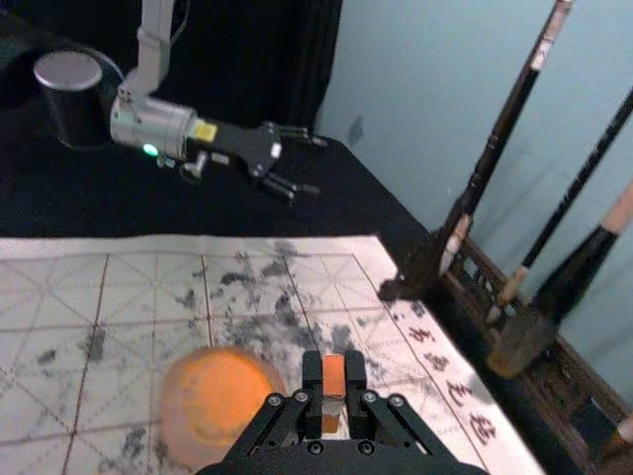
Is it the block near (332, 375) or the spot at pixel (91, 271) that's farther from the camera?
the spot at pixel (91, 271)
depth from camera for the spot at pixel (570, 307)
26.9 cm
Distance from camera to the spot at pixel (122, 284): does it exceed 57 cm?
no
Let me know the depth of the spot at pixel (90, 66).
38.3 cm
